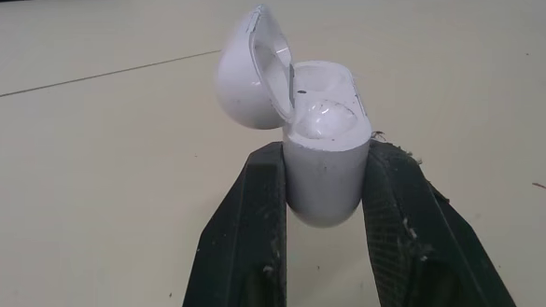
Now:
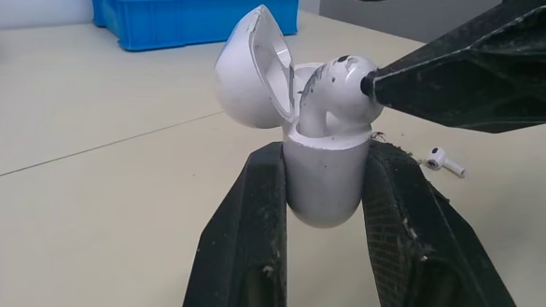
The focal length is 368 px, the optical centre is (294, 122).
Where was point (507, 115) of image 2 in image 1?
out of view
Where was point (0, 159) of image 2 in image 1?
[168, 50]
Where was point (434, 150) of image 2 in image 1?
out of view
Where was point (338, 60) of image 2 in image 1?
moved
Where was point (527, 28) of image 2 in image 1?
moved
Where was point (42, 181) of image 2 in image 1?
[204, 67]
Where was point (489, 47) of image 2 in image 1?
moved
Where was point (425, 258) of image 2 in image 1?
on the gripper
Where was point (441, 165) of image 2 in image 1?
out of view
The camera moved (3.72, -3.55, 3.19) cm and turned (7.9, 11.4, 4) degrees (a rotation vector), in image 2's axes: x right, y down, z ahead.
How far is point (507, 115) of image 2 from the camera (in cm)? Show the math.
Match in image 1: out of view, so can't triangulate
Estimated depth: about 7.4 cm
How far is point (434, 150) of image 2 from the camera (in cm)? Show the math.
Match in image 1: out of view, so can't triangulate
Estimated depth: about 28.1 cm
